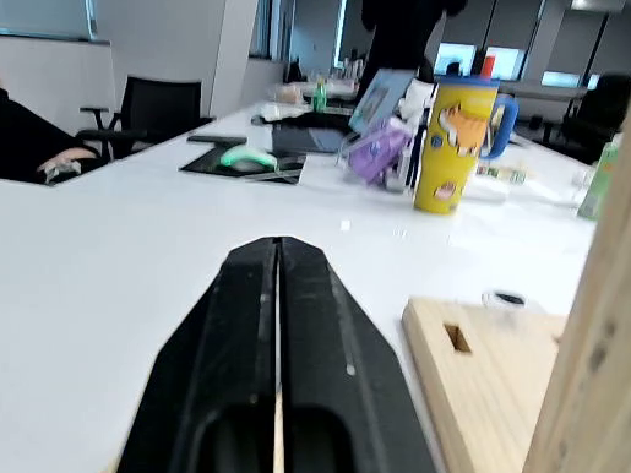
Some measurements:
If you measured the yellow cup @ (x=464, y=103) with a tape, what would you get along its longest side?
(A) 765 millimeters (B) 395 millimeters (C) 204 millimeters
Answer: C
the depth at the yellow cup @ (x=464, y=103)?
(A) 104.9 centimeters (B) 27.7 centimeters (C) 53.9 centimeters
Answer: C
